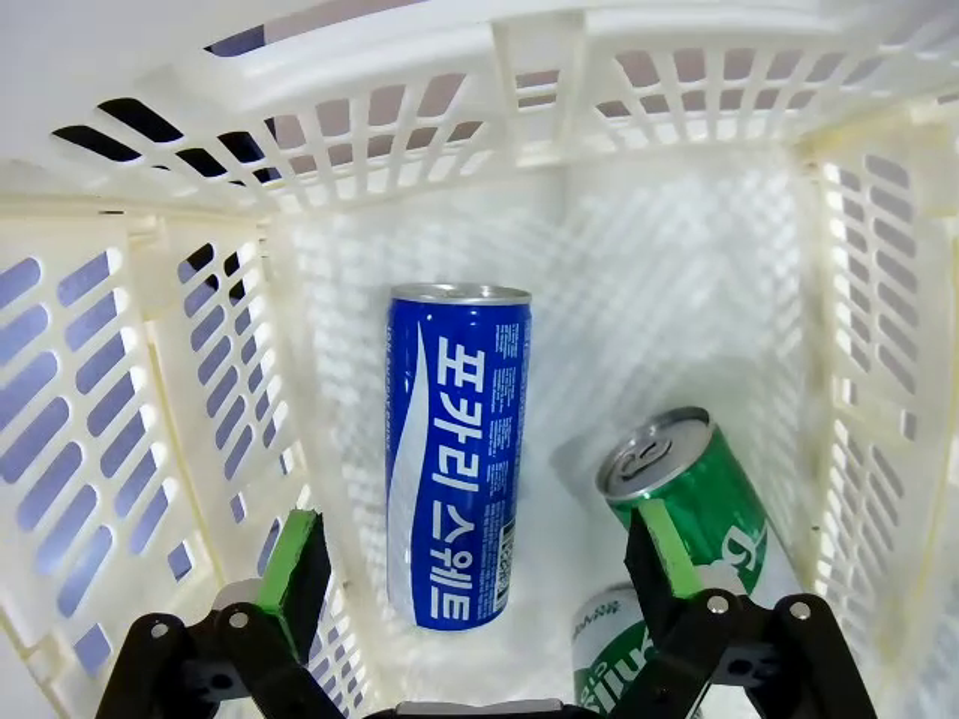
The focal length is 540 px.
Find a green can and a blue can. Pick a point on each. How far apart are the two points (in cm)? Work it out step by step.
Green can: pixel (678, 460), depth ≈ 18.5 cm
Blue can: pixel (457, 337), depth ≈ 17.1 cm
Gap in the image plane ≈ 8.9 cm
Depth gap = 18.5 − 17.1 = 1.4 cm
Straight-line distance = √(gap in the image plane² + depth gap²) = √(8.9² + 1.4²) = 9.0 cm
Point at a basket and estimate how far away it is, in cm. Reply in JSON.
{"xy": [711, 183], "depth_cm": 19.6}
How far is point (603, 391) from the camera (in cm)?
22.1
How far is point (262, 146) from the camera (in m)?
0.113
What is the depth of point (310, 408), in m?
0.234
